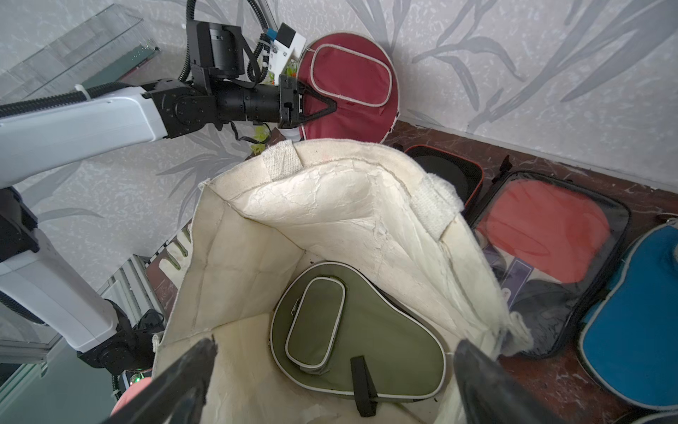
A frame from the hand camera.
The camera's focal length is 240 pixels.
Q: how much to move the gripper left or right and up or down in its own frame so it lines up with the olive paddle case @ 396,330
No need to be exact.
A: It's 10 cm to the right and 24 cm down in the gripper's frame.
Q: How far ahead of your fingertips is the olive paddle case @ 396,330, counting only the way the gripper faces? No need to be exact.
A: That'd be 20 cm.
